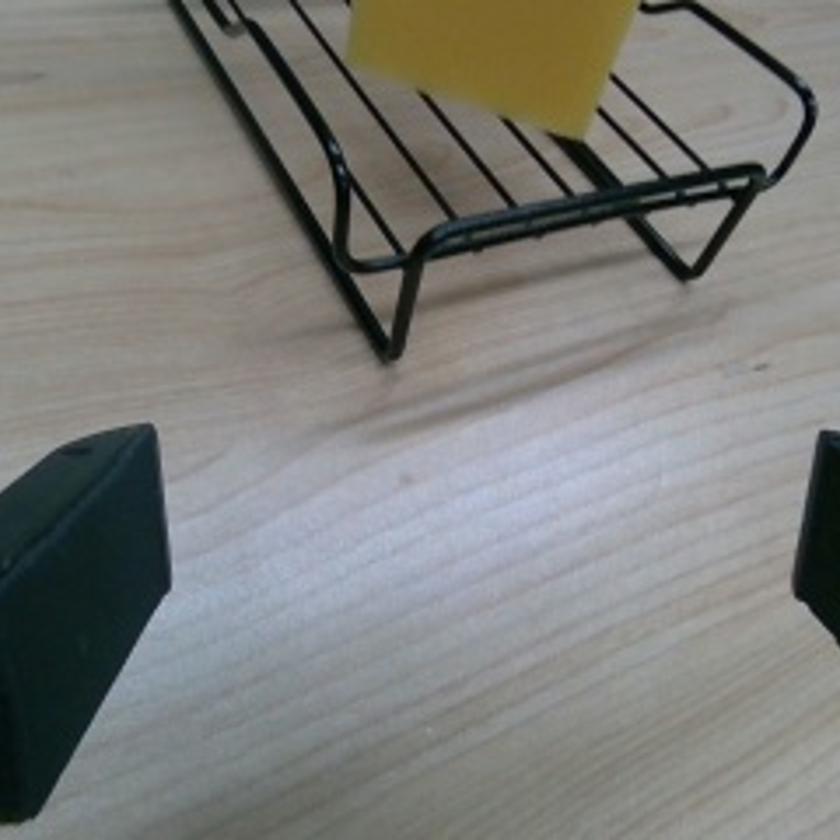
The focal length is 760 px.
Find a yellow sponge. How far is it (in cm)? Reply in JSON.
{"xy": [516, 57], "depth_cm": 19.3}
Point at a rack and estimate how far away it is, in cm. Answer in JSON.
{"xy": [687, 180], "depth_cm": 18.8}
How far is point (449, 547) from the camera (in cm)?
16.8
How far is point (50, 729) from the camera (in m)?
0.068
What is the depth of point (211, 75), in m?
0.254
